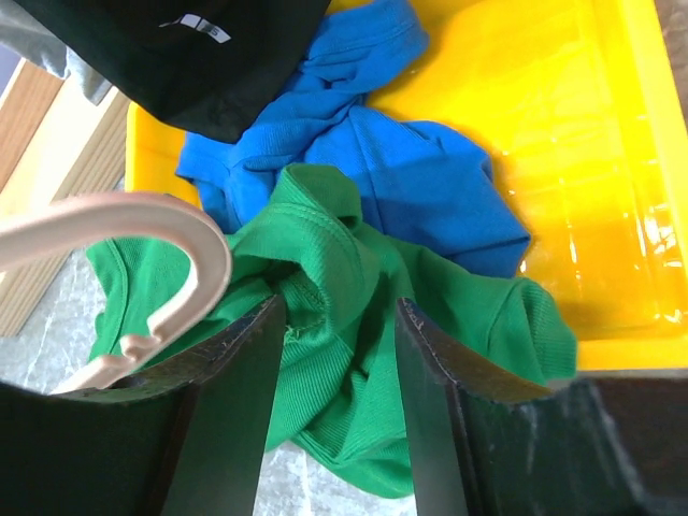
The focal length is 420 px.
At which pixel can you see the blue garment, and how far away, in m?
(430,183), 0.264 m

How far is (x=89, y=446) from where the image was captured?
4.8cm

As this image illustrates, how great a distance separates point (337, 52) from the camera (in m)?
0.288

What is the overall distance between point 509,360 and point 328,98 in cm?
21.4

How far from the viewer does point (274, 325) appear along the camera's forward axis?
0.133 meters

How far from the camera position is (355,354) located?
0.215m

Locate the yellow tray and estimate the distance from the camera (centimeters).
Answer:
(603, 140), 23.1 centimeters

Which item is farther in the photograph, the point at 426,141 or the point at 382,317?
the point at 426,141

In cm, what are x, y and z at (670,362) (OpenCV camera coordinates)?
(12.0, 4.0, 15.7)

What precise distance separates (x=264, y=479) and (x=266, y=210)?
0.239m

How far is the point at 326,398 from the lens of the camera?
0.207 meters

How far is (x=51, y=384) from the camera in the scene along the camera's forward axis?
1.626ft

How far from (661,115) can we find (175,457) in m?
0.205

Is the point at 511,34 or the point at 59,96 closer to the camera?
the point at 511,34

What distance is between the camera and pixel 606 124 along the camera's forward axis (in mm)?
232

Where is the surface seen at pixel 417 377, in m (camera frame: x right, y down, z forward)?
(0.014, 0.027, 0.093)

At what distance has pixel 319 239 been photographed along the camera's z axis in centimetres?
16.3

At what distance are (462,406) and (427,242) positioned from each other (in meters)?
0.205

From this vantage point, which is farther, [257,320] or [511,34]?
[511,34]
